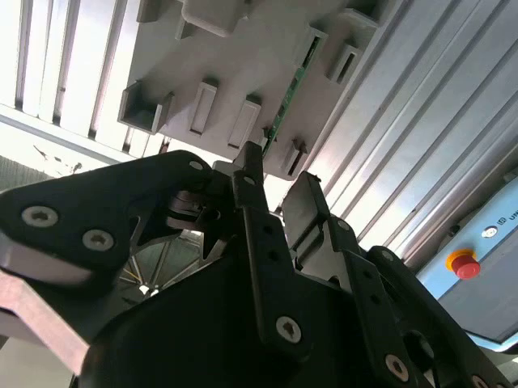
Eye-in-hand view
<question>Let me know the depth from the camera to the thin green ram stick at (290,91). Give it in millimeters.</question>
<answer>Approximately 321 mm</answer>
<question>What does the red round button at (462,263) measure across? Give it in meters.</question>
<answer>Approximately 0.030 m</answer>
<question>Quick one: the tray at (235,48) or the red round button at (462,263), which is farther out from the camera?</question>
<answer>The red round button</answer>
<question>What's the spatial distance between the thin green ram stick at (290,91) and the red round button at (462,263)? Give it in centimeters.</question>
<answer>Approximately 28.8 cm</answer>
